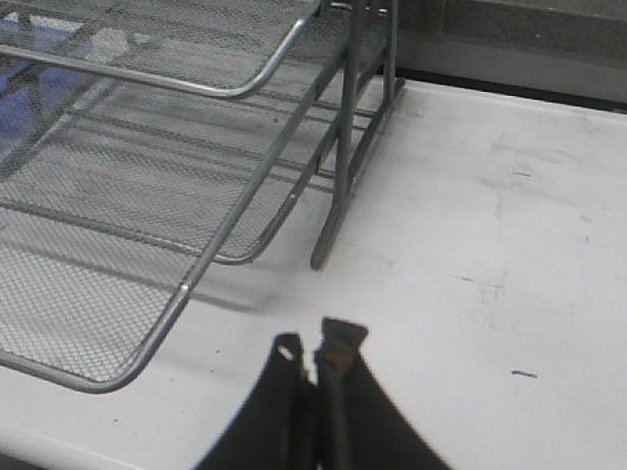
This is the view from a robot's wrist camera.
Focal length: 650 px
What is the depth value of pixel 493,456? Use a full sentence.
Measured from the camera, pixel 493,456 is 35.9 cm away.
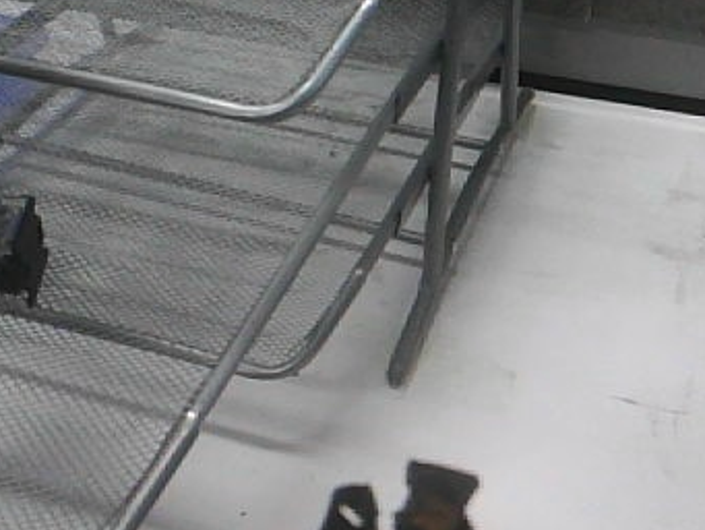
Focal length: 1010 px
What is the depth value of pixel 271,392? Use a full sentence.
Measured from the camera, pixel 271,392 is 45.6 cm away.
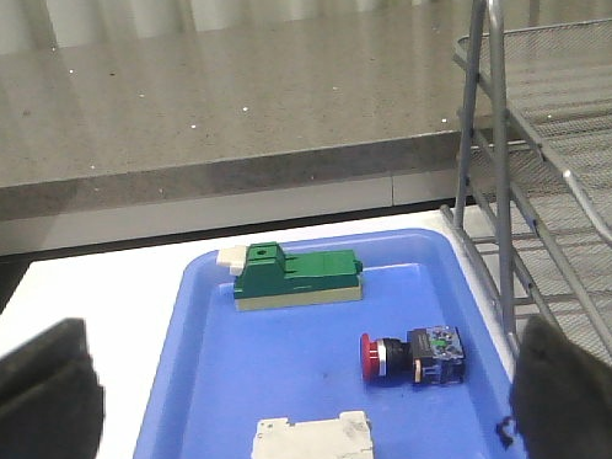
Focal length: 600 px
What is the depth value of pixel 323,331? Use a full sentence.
Measured from the camera, pixel 323,331 is 52.4 cm away.
